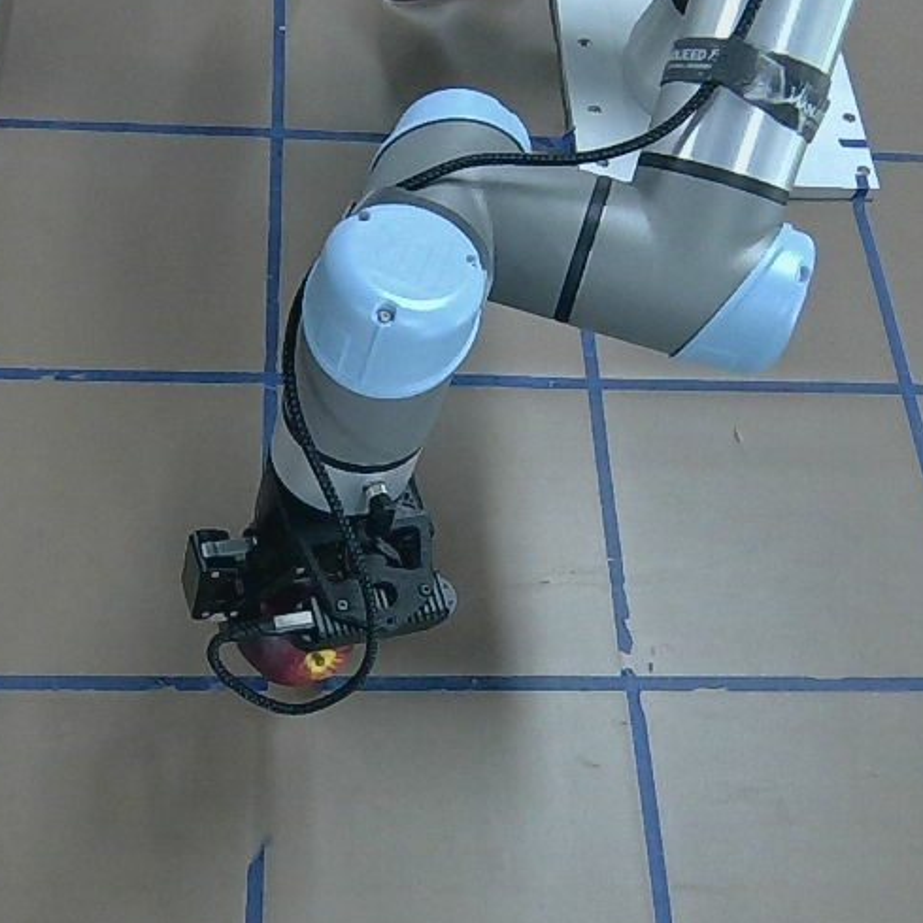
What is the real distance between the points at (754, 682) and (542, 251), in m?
0.38
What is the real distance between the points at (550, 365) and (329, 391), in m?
0.42
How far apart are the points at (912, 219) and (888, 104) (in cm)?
12.8
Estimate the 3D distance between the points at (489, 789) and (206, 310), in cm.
41.7
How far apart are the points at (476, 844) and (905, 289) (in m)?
0.57
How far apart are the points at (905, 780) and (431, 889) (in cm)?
31.2
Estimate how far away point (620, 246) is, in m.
0.63
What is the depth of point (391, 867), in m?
0.80
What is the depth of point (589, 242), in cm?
62.7
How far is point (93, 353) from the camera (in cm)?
97.8
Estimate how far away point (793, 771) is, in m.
0.84
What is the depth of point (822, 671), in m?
0.88
